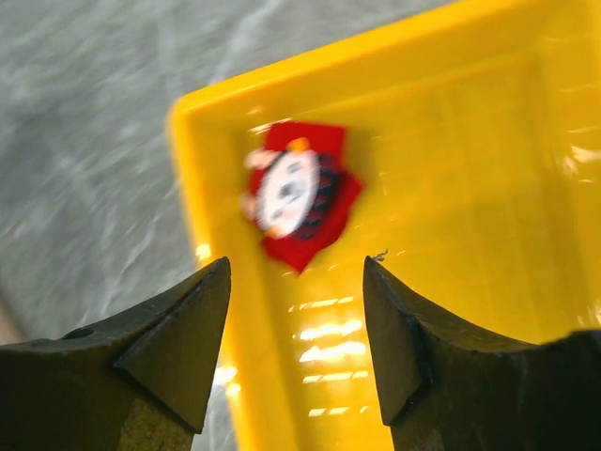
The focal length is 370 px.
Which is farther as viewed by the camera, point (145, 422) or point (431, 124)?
point (431, 124)

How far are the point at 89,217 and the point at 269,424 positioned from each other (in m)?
0.24

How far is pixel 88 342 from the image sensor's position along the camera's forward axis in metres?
0.07

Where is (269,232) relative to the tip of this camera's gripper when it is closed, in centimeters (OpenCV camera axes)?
(-2.1, -1.2, 10.8)

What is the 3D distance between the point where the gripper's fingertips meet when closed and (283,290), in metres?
0.14

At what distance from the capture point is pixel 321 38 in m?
0.27

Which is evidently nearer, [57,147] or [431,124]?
[431,124]

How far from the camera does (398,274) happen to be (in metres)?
0.26

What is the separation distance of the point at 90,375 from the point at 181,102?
0.688 feet

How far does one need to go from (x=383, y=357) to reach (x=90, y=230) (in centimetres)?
32.1

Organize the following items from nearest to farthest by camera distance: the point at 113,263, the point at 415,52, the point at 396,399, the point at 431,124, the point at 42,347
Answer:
1. the point at 42,347
2. the point at 396,399
3. the point at 415,52
4. the point at 431,124
5. the point at 113,263

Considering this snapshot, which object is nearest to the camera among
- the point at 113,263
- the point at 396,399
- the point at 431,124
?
the point at 396,399

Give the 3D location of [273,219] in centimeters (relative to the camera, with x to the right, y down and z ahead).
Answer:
(-2.3, -0.3, 25.1)

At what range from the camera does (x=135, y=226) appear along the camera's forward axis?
12.73 inches

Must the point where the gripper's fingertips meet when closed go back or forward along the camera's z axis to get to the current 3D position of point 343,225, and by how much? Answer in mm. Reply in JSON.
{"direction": "forward", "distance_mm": 107}

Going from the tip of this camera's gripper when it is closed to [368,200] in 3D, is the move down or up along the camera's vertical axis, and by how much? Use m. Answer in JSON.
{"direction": "up", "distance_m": 0.035}

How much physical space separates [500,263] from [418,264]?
5.3cm

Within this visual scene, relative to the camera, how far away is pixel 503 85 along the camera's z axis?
239 millimetres

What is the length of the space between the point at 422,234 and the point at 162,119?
0.753 feet

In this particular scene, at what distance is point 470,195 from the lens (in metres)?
0.25

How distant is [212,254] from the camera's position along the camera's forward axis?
23.7 cm

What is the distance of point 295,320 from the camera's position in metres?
0.29

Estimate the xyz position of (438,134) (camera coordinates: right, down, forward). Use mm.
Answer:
(89, -61, 251)

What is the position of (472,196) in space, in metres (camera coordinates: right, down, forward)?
(0.111, -0.018, 0.248)

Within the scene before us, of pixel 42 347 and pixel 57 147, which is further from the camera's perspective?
pixel 57 147

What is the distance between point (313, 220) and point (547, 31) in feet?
0.58

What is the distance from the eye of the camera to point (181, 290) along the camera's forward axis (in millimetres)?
108
